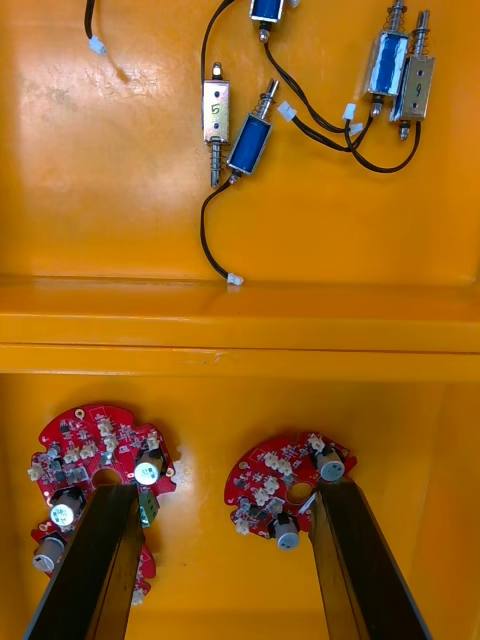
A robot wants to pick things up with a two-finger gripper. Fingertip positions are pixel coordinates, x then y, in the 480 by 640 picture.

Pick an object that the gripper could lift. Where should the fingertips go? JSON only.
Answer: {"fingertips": [[313, 98], [390, 204]]}

